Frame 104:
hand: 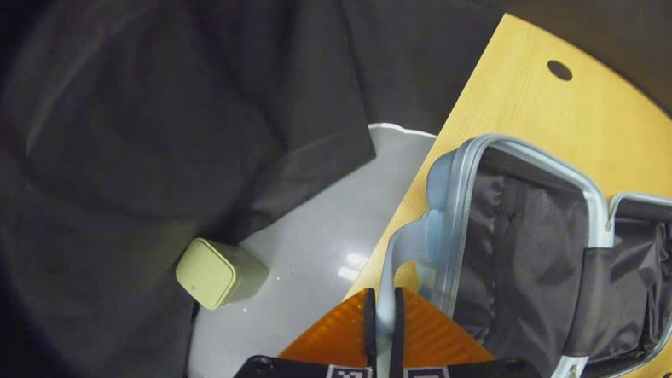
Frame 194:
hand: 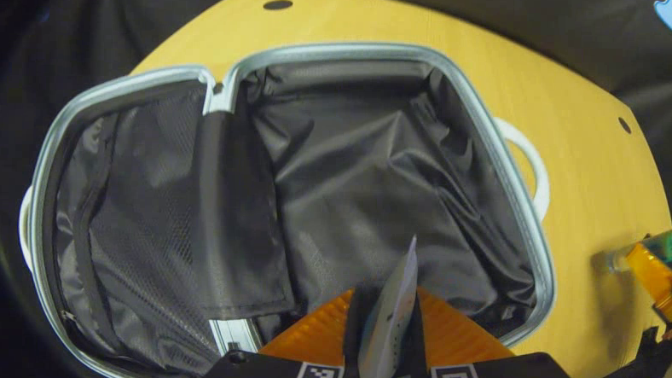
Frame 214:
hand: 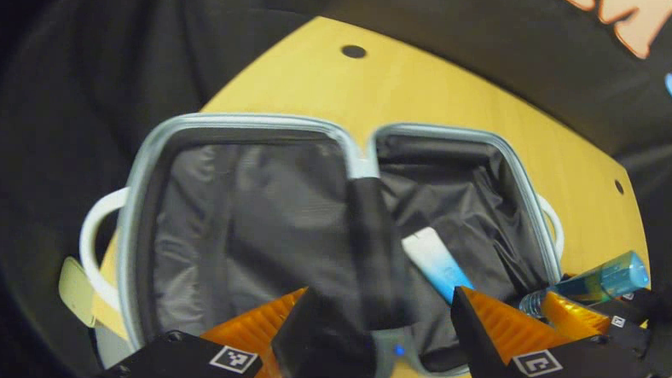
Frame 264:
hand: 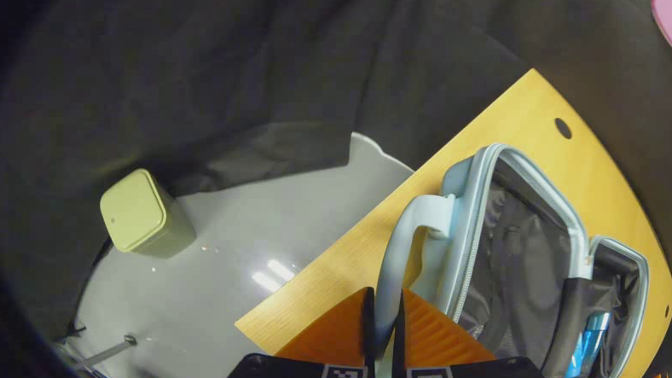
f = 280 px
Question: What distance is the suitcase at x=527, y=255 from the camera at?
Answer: 23.4 centimetres

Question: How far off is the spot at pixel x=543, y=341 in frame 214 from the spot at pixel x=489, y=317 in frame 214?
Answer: 3.2 centimetres

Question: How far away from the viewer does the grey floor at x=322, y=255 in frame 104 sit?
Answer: 97.6 centimetres

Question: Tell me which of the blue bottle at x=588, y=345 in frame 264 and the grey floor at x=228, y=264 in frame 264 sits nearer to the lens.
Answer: the blue bottle

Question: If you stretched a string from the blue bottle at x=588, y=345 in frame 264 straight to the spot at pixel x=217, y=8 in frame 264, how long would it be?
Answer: 75.8 centimetres

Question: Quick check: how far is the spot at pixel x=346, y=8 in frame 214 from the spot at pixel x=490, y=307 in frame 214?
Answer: 63.1 centimetres

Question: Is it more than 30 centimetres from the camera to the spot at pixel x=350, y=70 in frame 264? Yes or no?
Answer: yes

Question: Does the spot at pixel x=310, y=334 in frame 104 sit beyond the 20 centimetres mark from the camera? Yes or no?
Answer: no

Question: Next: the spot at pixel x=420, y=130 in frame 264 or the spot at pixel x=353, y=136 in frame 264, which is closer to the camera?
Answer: the spot at pixel x=420, y=130 in frame 264

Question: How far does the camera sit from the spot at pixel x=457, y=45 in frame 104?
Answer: 55.3 centimetres

